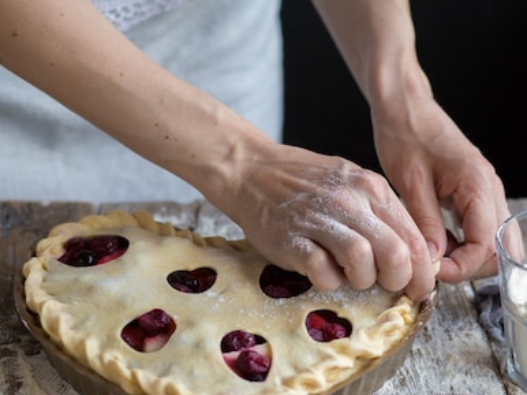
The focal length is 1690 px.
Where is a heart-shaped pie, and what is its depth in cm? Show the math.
Position in the image: (204, 319)
Edges: (23, 275), (381, 354)
Size in pixels = sqrt((381 - 23)^2 + (354 - 275)^2) = 367 px
Actual size ≈ 20.5 cm
Distance = focal length * actual size / size in pixels = 1690 * 20.5 / 367 = 94.4 cm
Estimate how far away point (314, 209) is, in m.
0.945
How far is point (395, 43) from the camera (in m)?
1.091
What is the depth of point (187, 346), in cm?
92.0
